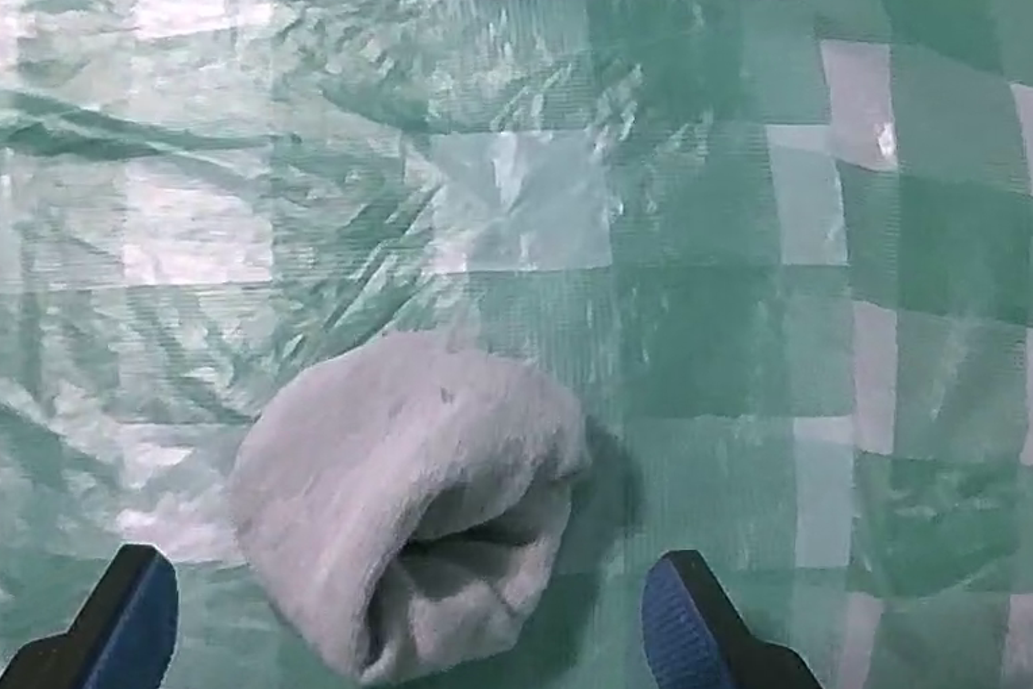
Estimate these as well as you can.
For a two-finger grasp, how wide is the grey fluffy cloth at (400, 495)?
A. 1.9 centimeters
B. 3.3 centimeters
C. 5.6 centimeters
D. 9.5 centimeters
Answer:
C. 5.6 centimeters
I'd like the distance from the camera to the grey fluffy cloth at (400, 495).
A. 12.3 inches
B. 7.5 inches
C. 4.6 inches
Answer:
C. 4.6 inches
